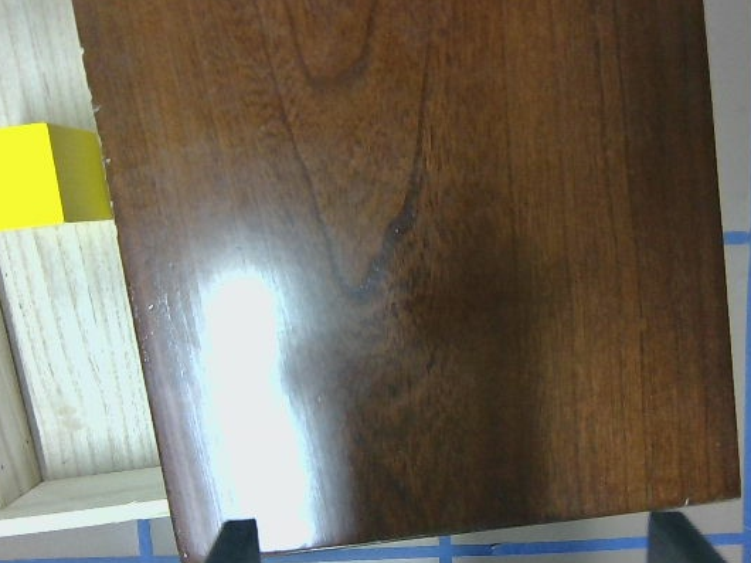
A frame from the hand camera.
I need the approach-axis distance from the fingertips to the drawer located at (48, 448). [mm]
Around 289 mm
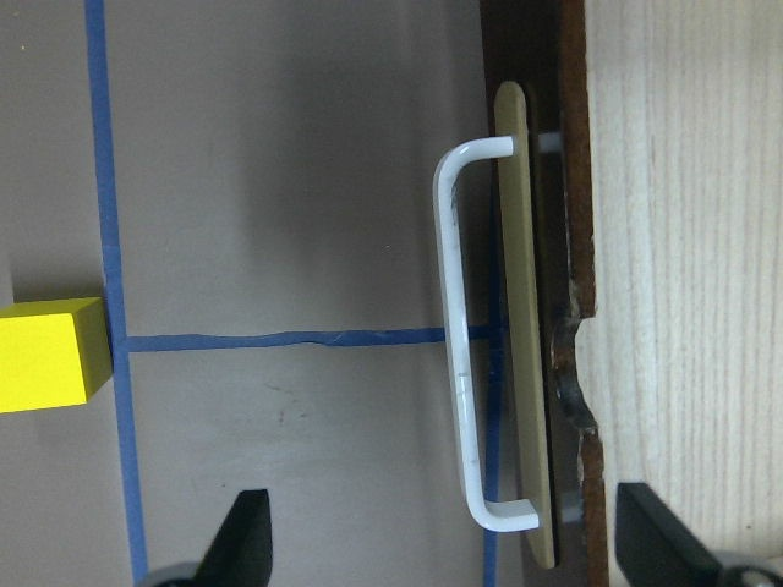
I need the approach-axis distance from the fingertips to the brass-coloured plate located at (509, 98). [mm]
Around 97 mm
